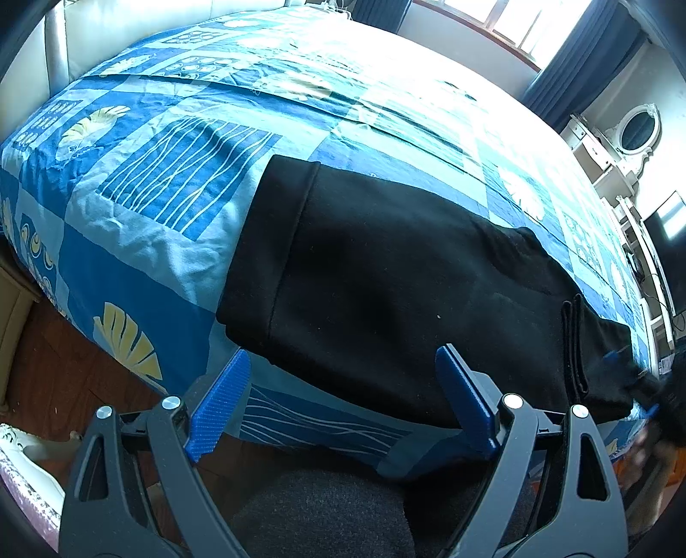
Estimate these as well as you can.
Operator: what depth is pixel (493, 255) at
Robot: 228 mm
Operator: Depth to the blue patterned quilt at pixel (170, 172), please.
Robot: 199 mm
